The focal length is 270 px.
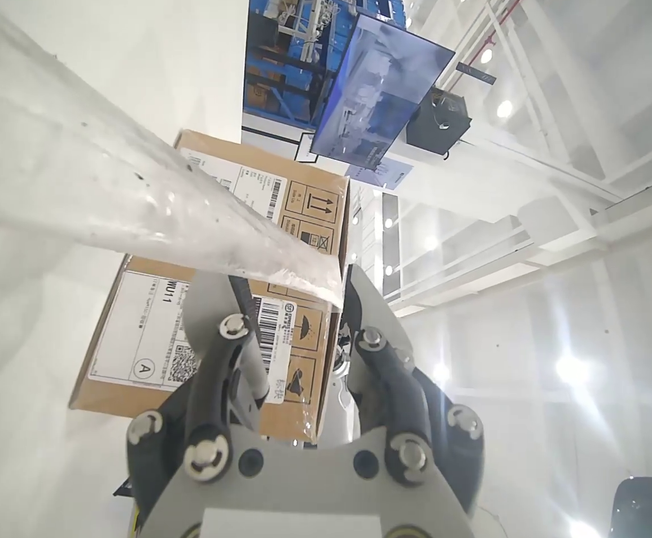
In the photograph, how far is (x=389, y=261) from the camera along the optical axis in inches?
234.04

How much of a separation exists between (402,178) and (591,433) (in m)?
3.989

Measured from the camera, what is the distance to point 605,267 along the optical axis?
3368 mm

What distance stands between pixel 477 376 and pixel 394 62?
4.622 meters

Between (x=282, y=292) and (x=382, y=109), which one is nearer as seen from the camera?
(x=282, y=292)

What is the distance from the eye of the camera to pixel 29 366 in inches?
4.25

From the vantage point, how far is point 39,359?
0.375 feet

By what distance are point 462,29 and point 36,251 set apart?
20.318 feet

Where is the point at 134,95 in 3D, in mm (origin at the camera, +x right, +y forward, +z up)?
(-111, 146, 102)

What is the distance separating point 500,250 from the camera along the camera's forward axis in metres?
4.410

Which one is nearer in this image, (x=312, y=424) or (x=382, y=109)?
(x=312, y=424)

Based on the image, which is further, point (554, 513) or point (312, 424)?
point (554, 513)

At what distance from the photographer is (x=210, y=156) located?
231 millimetres

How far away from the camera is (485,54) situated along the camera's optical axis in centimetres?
432.6

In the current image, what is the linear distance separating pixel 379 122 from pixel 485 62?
3449mm

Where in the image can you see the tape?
(133, 195)

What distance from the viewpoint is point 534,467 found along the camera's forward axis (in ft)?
11.486

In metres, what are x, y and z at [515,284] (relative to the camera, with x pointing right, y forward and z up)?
(3.044, 4.408, -0.244)
